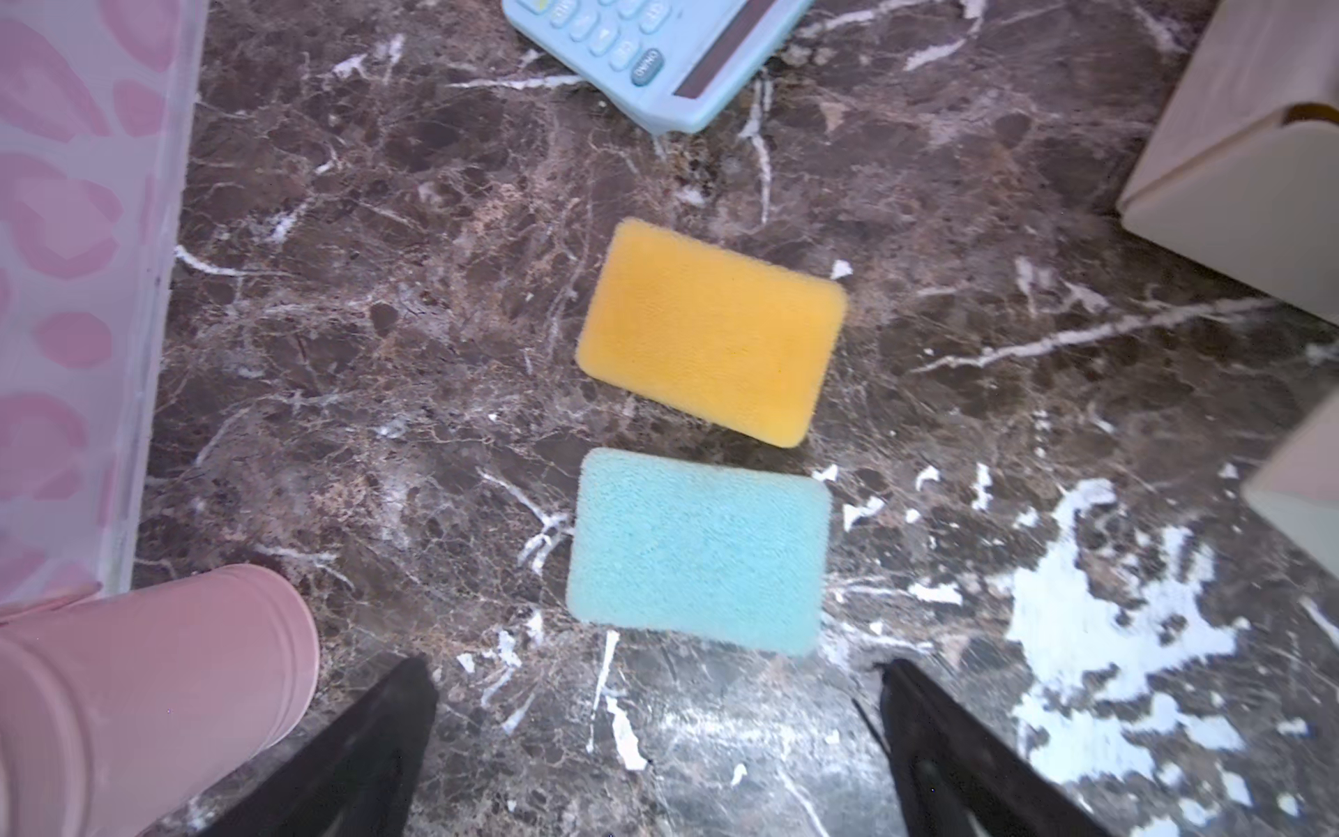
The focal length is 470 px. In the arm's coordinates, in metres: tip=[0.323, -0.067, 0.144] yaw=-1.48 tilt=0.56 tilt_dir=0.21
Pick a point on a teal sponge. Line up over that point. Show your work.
Teal sponge: at (699, 552)
Where the gripper would land: (674, 565)
Offset right in the picture ≈ 0.011 m
Offset up in the picture ≈ 0.005 m
Picture right, in the arm's axes = (cos(yaw), sin(yaw)) = (cos(-1.48), sin(-1.48)) = (0.091, -0.996)
Picture up, in the arm's axes = (-sin(yaw), cos(yaw)) = (0.996, 0.091)
Move = offset right × picture right + offset up × picture up = 0.011 × (0.091, -0.996) + 0.005 × (0.996, 0.091) = (0.006, -0.011) m
Target = tip + move = (0.323, -0.067) + (0.006, -0.011) = (0.329, -0.078) m
Length of the move = √(0.006² + (-0.011)²) = 0.013 m
Lined up before moving (within 0.02 m)? 0.013 < 0.02, so yes
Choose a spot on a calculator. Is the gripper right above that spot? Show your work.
Calculator: at (653, 51)
Where the gripper would land: (674, 565)
Offset right in the picture ≈ -0.007 m
Offset up in the picture ≈ 0.220 m
Picture right, in the arm's axes = (cos(yaw), sin(yaw)) = (cos(-1.48), sin(-1.48)) = (0.091, -0.996)
Picture up, in the arm's axes = (-sin(yaw), cos(yaw)) = (0.996, 0.091)
Move = offset right × picture right + offset up × picture up = -0.007 × (0.091, -0.996) + 0.220 × (0.996, 0.091) = (0.218, 0.027) m
Target = tip + move = (0.323, -0.067) + (0.218, 0.027) = (0.541, -0.040) m
Length of the move = √(0.218² + 0.027²) = 0.220 m
Lined up (within 0.02 m)? 0.220 ≥ 0.02, so no
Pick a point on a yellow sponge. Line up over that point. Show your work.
Yellow sponge: at (710, 330)
Where the gripper would land: (674, 565)
Offset right in the picture ≈ 0.017 m
Offset up in the picture ≈ 0.096 m
Picture right, in the arm's axes = (cos(yaw), sin(yaw)) = (cos(-1.48), sin(-1.48)) = (0.091, -0.996)
Picture up, in the arm's axes = (-sin(yaw), cos(yaw)) = (0.996, 0.091)
Move = offset right × picture right + offset up × picture up = 0.017 × (0.091, -0.996) + 0.096 × (0.996, 0.091) = (0.097, -0.008) m
Target = tip + move = (0.323, -0.067) + (0.097, -0.008) = (0.420, -0.075) m
Length of the move = √(0.097² + (-0.008)²) = 0.097 m
Lined up before moving (within 0.02 m)? 0.097 ≥ 0.02, so no
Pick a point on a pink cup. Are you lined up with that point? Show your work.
Pink cup: at (145, 674)
Where the gripper would land: (674, 565)
Offset right in the picture ≈ -0.195 m
Offset up in the picture ≈ -0.029 m
Picture right, in the arm's axes = (cos(yaw), sin(yaw)) = (cos(-1.48), sin(-1.48)) = (0.091, -0.996)
Picture up, in the arm's axes = (-sin(yaw), cos(yaw)) = (0.996, 0.091)
Move = offset right × picture right + offset up × picture up = -0.195 × (0.091, -0.996) + (-0.029) × (0.996, 0.091) = (-0.047, 0.192) m
Target = tip + move = (0.323, -0.067) + (-0.047, 0.192) = (0.276, 0.125) m
Length of the move = √((-0.047)² + 0.192²) = 0.198 m
Lined up (within 0.02 m)? 0.198 ≥ 0.02, so no
